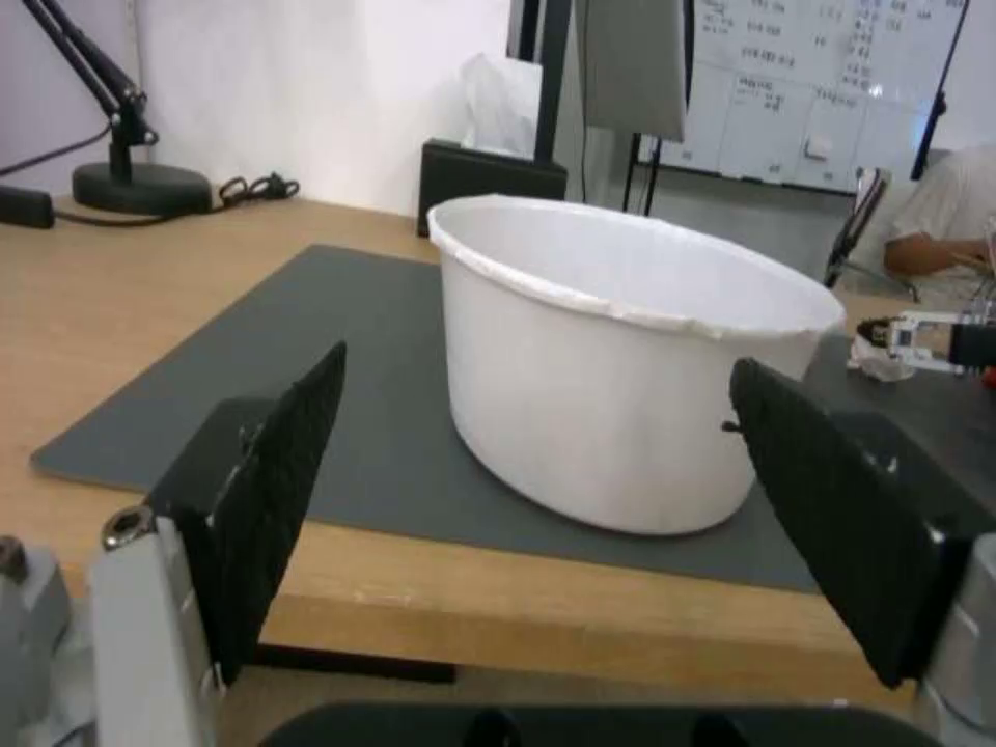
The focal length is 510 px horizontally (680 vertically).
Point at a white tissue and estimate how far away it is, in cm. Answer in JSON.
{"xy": [499, 84], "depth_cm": 70.3}
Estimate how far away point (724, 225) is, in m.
2.999
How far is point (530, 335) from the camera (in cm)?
22.0
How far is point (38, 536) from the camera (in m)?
0.208
